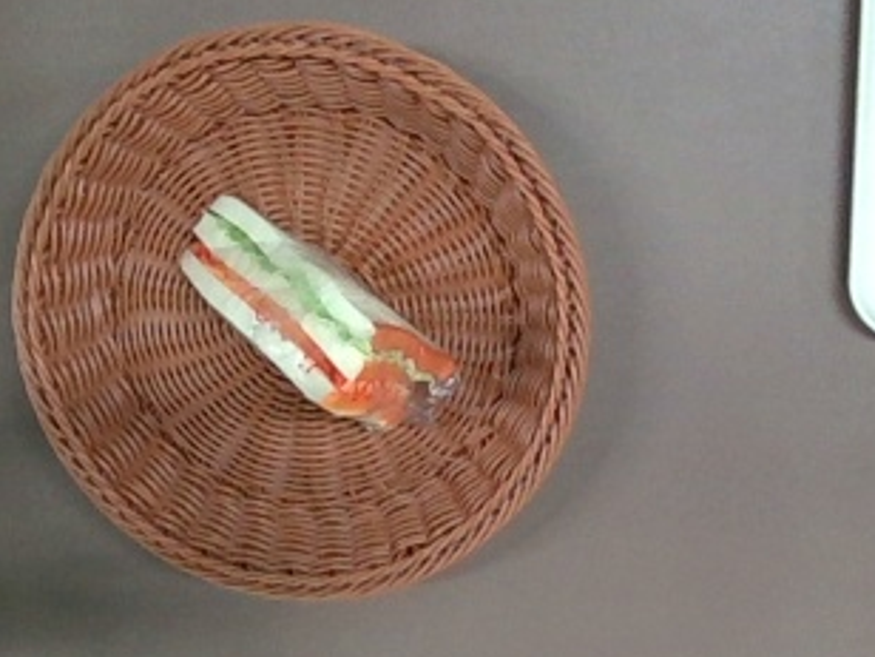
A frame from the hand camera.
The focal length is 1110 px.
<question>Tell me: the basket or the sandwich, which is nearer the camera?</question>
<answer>The sandwich.</answer>
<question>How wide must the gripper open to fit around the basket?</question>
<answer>11.5 in.</answer>
